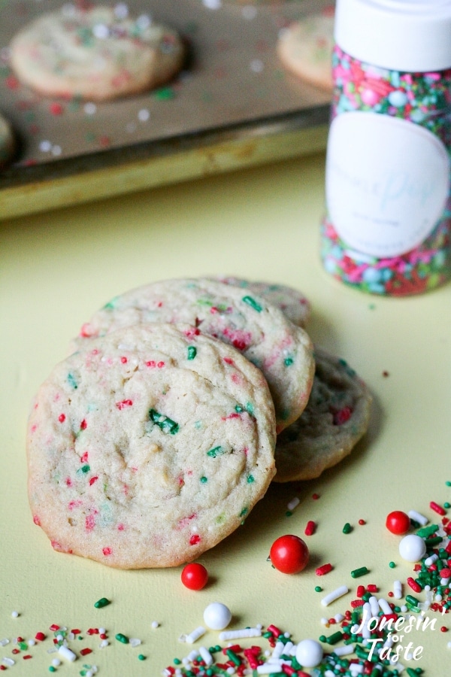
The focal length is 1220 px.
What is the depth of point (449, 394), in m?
0.41
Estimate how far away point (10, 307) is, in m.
0.45
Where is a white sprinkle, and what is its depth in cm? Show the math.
Position in the image: (240, 633)
Endpoints: (219, 636), (261, 630)
Span in the image = sqrt((261 - 219)^2 + (636 - 630)^2) = 42 px
Actual span ≈ 1.1 cm
Depth = focal length * actual span / span in the image = 1220 * 1.1 / 42 = 32.0 cm
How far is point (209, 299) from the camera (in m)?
0.38
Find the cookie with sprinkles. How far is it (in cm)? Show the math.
Position in the image: (149, 447)
Endpoints: (38, 524), (257, 368)
Span in the image = sqrt((257 - 38)^2 + (524 - 368)^2) = 269 px
Actual span ≈ 7.6 cm
Depth = focal length * actual span / span in the image = 1220 * 7.6 / 269 = 34.5 cm
